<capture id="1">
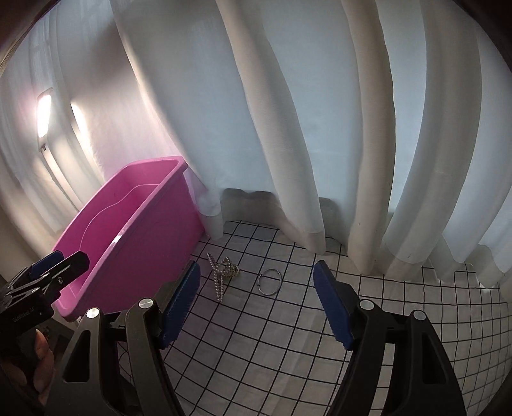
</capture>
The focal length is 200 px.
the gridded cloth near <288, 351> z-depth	24.6 cm.
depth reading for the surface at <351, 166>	25.3 cm.
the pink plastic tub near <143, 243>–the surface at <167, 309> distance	24.5 cm.
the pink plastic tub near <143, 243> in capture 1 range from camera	27.3 cm.
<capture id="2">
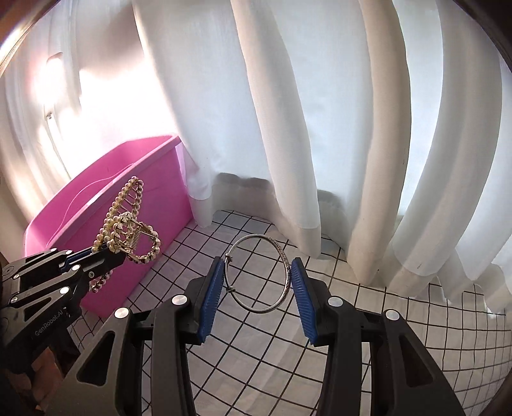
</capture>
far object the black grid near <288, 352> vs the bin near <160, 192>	The bin.
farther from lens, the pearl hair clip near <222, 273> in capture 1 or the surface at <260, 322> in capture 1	The pearl hair clip near <222, 273> in capture 1.
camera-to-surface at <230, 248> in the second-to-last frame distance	41.0 cm.
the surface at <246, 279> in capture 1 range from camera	35.3 cm.
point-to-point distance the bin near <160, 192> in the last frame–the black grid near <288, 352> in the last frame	29.9 cm.
